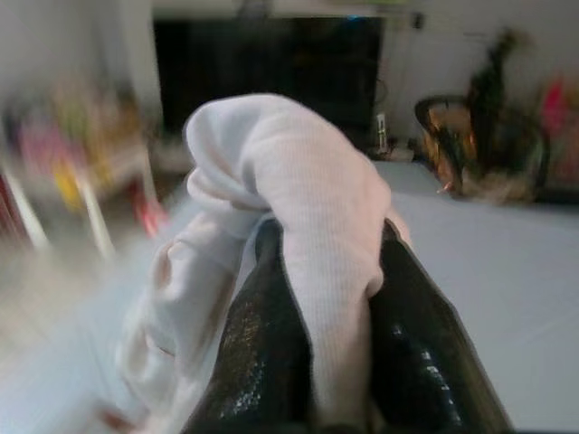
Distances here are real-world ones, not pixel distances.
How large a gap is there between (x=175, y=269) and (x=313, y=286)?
6.8 centimetres

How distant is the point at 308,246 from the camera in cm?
6.1

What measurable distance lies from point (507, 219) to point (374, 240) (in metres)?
0.867

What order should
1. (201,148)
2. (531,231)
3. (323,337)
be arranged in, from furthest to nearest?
(531,231) → (201,148) → (323,337)

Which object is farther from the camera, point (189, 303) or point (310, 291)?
point (189, 303)

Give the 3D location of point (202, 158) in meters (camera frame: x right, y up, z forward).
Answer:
(-0.024, 0.015, 0.102)

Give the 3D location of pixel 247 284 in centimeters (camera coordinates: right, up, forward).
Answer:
(-0.7, -1.3, 6.6)

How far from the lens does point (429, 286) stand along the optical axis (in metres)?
0.066

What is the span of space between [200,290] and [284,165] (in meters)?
0.060

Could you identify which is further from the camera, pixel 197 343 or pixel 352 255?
pixel 197 343

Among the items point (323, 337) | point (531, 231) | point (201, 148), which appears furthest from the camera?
point (531, 231)

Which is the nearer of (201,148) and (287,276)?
(287,276)

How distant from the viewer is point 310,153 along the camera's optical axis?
0.070m

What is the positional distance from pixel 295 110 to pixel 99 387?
0.393 m

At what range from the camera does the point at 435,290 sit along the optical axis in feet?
0.217

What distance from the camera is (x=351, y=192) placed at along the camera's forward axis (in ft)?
0.224

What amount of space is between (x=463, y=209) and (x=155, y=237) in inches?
25.44

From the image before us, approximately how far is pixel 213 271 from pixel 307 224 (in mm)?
59

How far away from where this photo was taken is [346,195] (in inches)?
2.63

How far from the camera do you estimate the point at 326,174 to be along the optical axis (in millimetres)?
68

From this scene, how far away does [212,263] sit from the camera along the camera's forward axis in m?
0.113

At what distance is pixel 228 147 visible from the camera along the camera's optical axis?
9.4cm

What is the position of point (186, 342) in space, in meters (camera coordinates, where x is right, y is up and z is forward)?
(-0.031, -0.039, 0.114)
